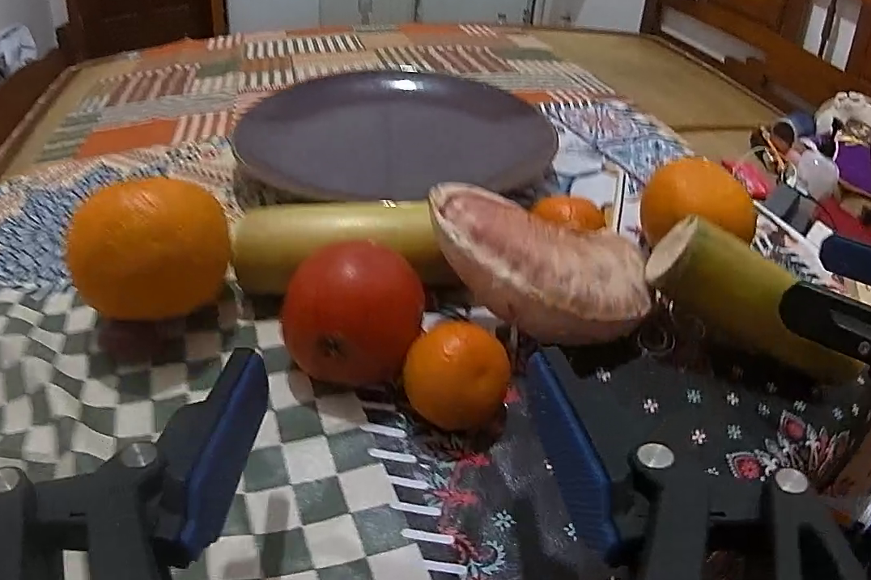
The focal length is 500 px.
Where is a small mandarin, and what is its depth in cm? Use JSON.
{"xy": [456, 374], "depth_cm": 14.1}
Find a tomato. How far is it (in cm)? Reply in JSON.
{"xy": [354, 311], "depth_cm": 14.9}
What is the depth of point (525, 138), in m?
0.298
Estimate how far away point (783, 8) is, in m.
0.979
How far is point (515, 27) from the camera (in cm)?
141.6
